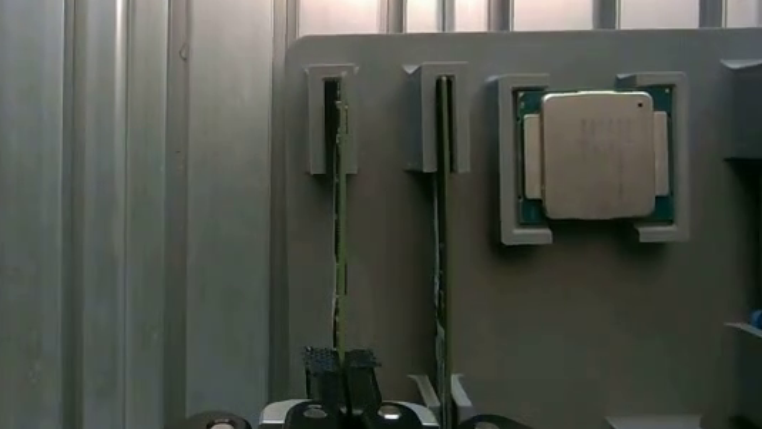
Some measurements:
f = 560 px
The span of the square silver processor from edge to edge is four centimetres.
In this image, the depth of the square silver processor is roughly nineteen centimetres.
